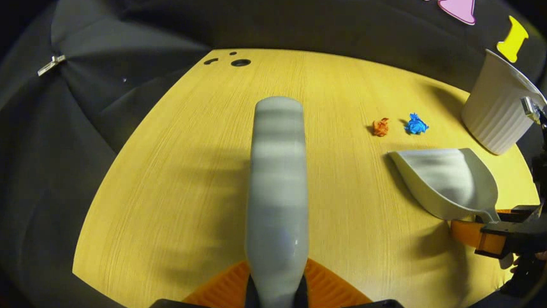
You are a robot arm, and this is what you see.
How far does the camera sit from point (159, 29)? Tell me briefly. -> From the lens, point (159, 29) is about 0.414 m away.
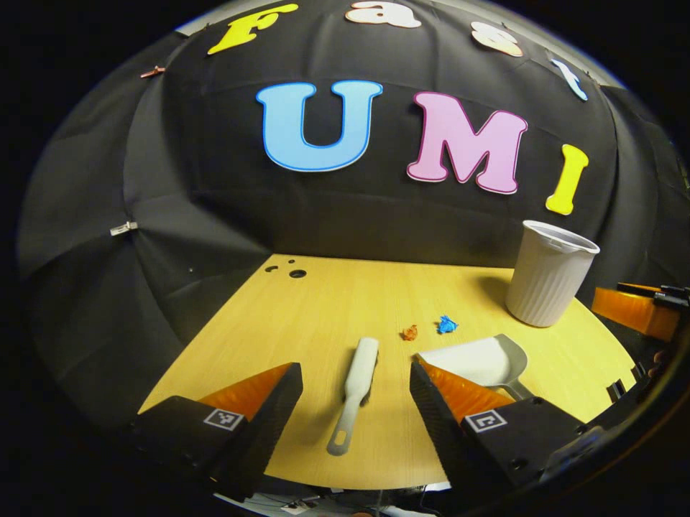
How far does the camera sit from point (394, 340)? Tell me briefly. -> From the lens, point (394, 340) is about 0.421 m away.
